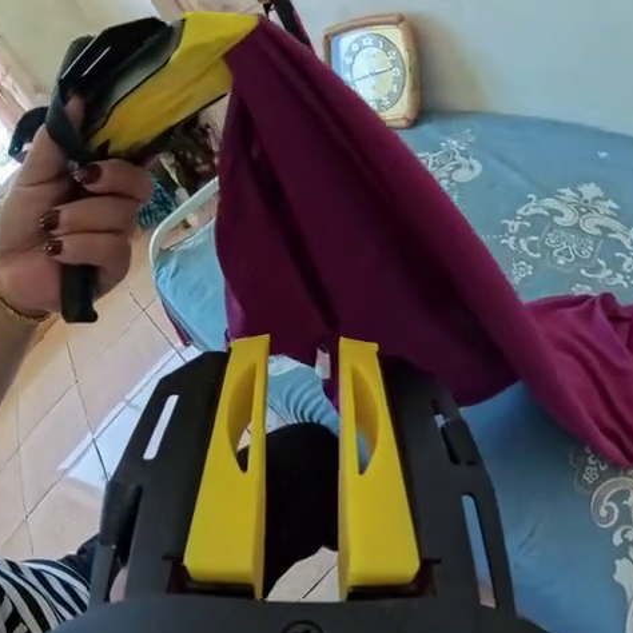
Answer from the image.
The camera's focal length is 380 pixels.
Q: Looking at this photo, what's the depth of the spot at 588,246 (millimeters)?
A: 584 mm
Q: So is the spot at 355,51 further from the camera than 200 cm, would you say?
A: no
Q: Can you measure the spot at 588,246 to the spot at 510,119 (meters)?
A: 0.604 m
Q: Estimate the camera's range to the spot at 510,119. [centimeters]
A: 96.9 cm
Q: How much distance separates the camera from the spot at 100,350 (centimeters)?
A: 210.6 cm
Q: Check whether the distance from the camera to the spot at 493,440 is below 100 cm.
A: yes
